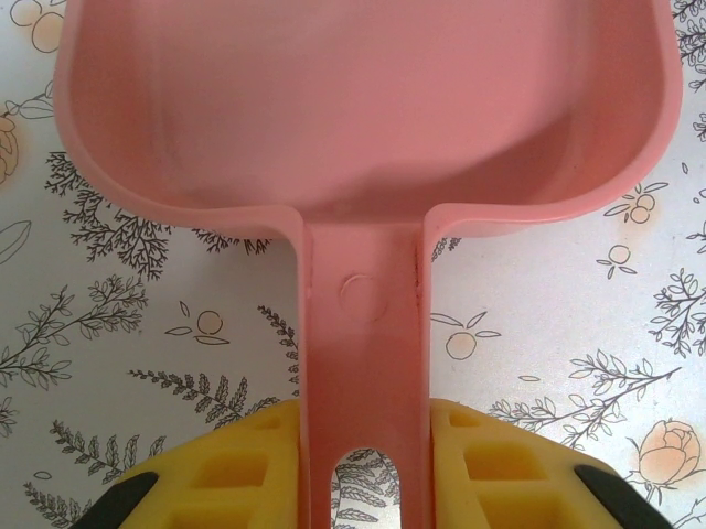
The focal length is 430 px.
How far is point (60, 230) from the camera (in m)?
0.129
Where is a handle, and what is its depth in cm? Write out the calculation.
Location: (364, 292)
Opposite edges: (303, 376), (428, 376)
Size in pixels = 428 - 303 = 125 px
Real size ≈ 2.3 cm
Depth = focal length × real size / size in pixels = 430 × 2.3 / 125 = 7.9 cm
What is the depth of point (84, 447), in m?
0.127
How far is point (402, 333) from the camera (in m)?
0.083
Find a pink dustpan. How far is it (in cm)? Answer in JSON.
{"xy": [356, 131], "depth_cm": 11.9}
